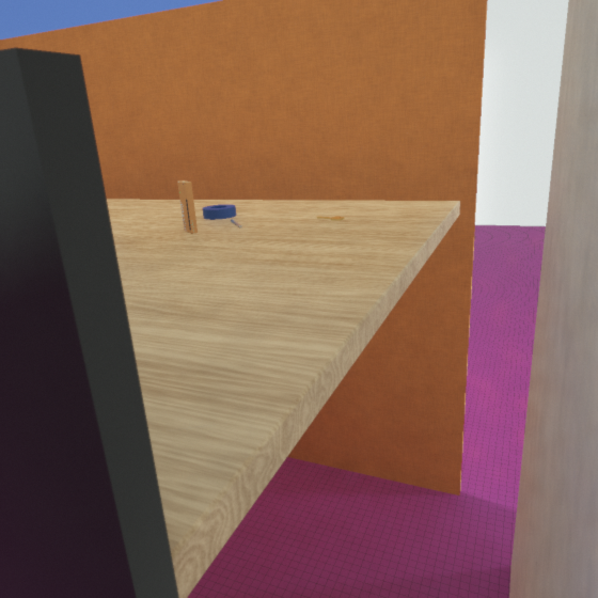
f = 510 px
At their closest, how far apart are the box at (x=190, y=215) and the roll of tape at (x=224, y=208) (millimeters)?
94 millimeters.
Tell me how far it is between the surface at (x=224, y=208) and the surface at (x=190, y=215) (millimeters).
136 millimeters.
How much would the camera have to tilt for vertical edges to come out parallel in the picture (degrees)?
19°.
